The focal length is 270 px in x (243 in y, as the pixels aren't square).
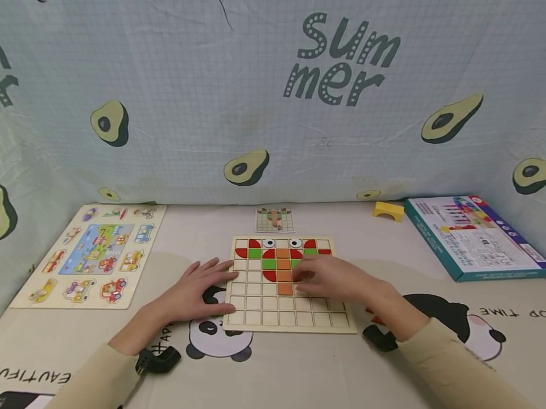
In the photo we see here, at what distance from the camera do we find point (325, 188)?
625 millimetres

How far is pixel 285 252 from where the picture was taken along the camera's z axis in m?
0.57

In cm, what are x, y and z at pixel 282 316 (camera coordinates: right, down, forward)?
(1.5, 21.5, 47.4)

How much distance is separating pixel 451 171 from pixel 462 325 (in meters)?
0.34

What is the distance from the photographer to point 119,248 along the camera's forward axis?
55.4 cm

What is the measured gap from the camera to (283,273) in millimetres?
535

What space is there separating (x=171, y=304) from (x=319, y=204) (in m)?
0.42

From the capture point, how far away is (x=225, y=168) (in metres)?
0.55

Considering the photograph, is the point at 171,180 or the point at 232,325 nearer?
the point at 232,325

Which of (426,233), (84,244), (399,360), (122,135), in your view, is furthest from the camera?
(426,233)

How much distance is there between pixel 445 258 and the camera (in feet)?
1.85

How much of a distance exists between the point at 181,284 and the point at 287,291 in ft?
0.63

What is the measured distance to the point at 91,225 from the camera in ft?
1.95

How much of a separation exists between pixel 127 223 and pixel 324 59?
545 mm

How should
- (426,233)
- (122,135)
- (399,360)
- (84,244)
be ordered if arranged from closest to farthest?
(399,360)
(122,135)
(84,244)
(426,233)

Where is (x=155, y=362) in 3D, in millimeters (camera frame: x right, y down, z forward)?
(-170, 255, 380)

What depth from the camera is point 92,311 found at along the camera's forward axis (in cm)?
45.2

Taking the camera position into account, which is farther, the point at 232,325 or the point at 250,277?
the point at 250,277

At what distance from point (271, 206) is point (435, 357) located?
17.02 inches

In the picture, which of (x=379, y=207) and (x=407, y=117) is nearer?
(x=407, y=117)

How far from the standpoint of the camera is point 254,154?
0.53 meters

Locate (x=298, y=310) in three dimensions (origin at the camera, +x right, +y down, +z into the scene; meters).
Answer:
(0.044, 0.206, 0.482)

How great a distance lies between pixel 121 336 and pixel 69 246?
0.988 feet
